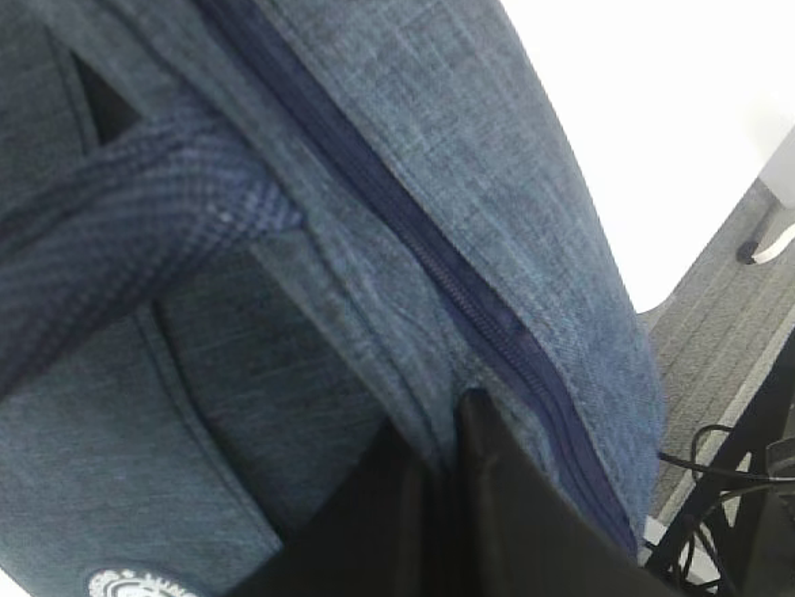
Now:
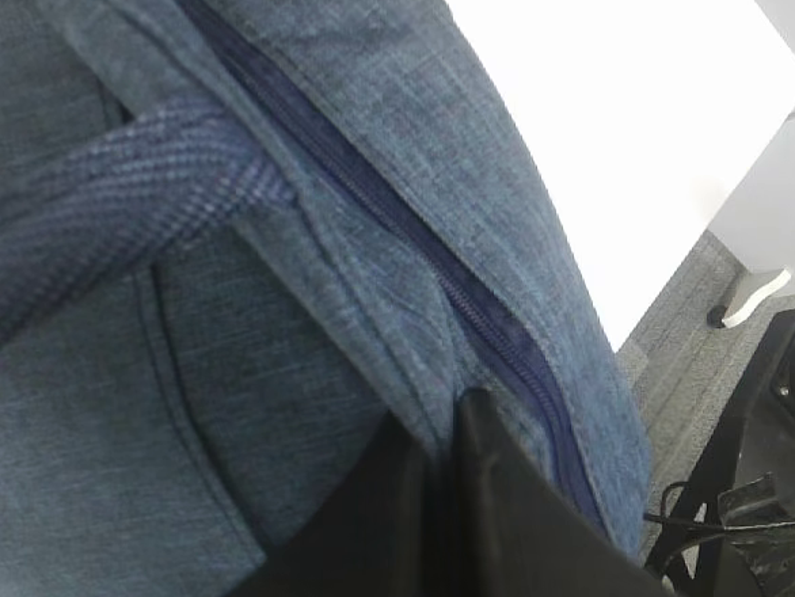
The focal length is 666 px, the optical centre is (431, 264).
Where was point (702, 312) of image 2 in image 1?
[731, 248]
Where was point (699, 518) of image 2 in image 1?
[742, 468]
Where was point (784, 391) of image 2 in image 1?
out of view
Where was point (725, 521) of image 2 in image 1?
[771, 472]
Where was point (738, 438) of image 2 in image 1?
[791, 389]
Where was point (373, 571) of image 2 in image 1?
on the gripper
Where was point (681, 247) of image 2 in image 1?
[741, 184]
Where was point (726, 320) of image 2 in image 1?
[757, 256]
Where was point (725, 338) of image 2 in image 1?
[754, 274]
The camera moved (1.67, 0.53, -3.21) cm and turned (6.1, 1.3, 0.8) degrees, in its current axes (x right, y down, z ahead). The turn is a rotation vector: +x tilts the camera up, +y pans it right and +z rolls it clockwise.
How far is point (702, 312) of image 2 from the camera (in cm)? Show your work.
Match in image 1: (731, 248)
Lens distortion: small
Corrected for the turn = (731, 248) rotated by (-6.1, -1.3, -0.8) degrees = (714, 315)
Parallax in x = 714 − 702 = 12 px
Pixels from centre = 714 − 431 = 283 px
Depth = (focal length × move right − pixels from centre × move ahead) ÷ parallax = (666 × 1.67 − 283 × (-3.21)) ÷ 12 = (1112.22 − (-908.43)) ÷ 12 = 2020.65 ÷ 12 = 168.4 cm
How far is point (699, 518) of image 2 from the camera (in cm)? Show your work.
Match in image 1: (742, 468)
Lens distortion: small
Corrected for the turn = (742, 468) rotated by (-6.1, -1.3, -0.8) degrees = (739, 541)
Parallax in x = 739 − 699 = 40 px
Pixels from centre = 739 − 431 = 308 px
Depth = (focal length × move right − pixels from centre × move ahead) ÷ parallax = (666 × 1.67 − 308 × (-3.21)) ÷ 40 = (1112.22 − (-988.68)) ÷ 40 = 2100.9 ÷ 40 = 52.5 cm
